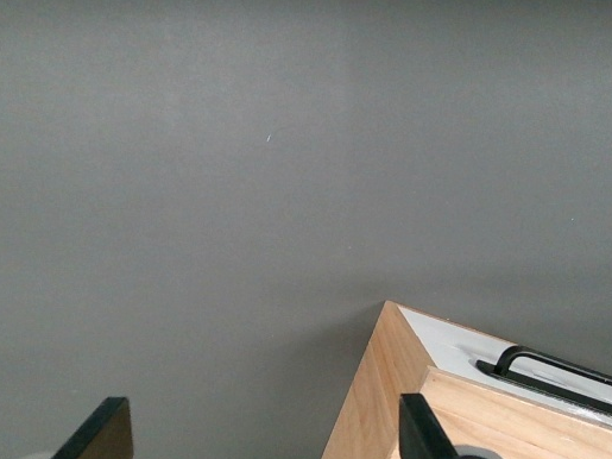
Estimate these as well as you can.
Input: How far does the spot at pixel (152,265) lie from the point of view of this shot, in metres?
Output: 0.594
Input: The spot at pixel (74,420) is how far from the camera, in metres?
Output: 0.625
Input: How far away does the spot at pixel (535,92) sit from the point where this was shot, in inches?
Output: 22.3
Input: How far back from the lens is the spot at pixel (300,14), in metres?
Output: 0.552
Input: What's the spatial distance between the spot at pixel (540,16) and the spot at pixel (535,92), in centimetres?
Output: 8.6
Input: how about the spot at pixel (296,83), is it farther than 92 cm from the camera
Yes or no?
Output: No.
